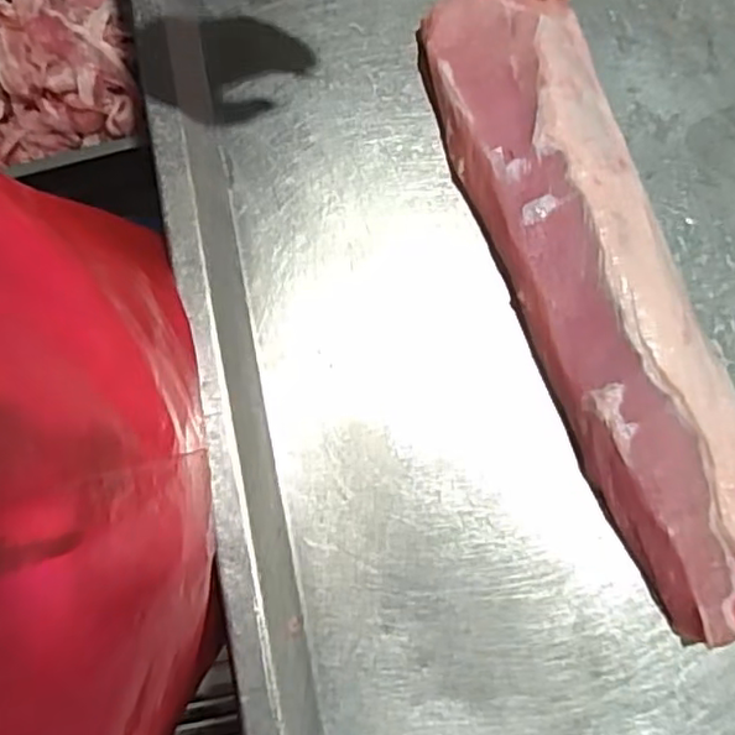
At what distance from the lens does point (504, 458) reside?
588 millimetres

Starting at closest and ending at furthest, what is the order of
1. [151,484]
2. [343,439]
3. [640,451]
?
1. [151,484]
2. [640,451]
3. [343,439]

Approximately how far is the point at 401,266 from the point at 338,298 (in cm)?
5.8

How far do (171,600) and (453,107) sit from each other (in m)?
0.41

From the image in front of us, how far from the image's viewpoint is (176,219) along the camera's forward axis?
22.34 inches

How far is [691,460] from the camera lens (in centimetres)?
52.8

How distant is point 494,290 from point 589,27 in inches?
9.78

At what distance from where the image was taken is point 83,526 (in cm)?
31.1

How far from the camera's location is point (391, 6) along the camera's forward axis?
62.4cm

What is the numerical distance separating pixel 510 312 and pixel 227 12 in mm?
349

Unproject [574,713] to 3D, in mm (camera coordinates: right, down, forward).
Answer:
(146, 238, 562)

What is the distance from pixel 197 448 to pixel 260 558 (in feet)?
0.48

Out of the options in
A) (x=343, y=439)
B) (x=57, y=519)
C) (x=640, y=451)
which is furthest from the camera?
(x=343, y=439)

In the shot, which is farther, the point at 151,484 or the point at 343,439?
the point at 343,439

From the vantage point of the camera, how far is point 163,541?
37.4 cm

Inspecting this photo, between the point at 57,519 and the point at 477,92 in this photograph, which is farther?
the point at 477,92

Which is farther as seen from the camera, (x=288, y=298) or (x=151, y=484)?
(x=288, y=298)

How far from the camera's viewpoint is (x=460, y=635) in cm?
56.7

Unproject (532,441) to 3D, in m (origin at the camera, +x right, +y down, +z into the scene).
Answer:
(0.128, 0.054, 0.592)

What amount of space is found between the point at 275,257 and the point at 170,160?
0.369 feet

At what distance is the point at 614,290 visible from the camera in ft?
1.77

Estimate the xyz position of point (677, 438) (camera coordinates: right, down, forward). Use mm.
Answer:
(214, 46, 528)

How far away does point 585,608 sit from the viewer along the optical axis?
570mm
